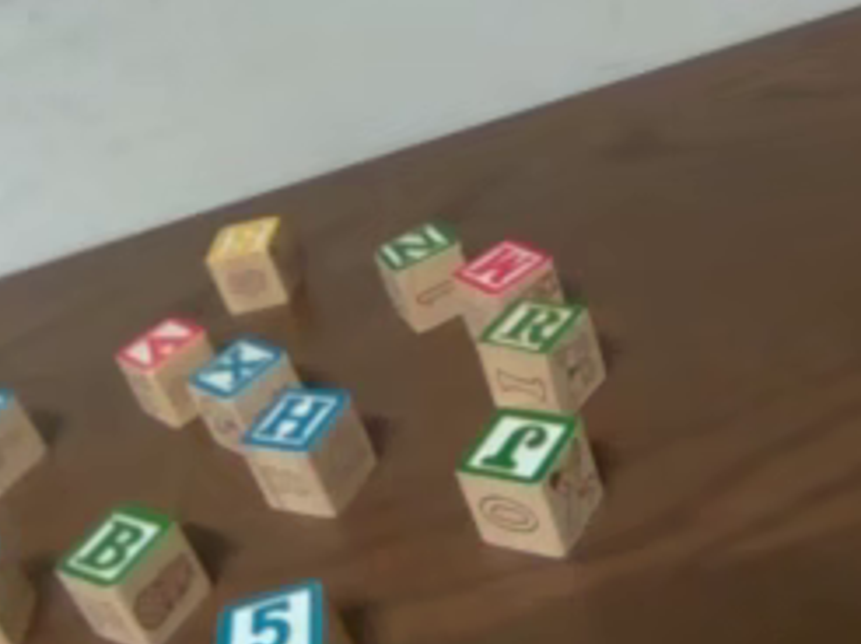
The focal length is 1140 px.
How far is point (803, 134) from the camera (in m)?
0.508
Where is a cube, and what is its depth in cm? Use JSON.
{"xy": [526, 470], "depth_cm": 32.5}
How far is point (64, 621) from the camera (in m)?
0.376
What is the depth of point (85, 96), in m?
0.594
